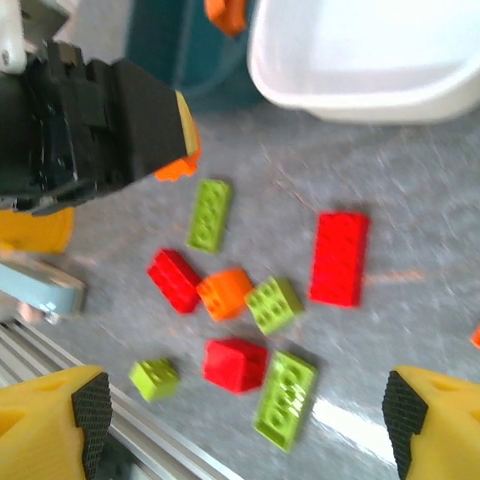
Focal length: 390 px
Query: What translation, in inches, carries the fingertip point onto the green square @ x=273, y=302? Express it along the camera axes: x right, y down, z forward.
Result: 0.8, 0.5, 7.8
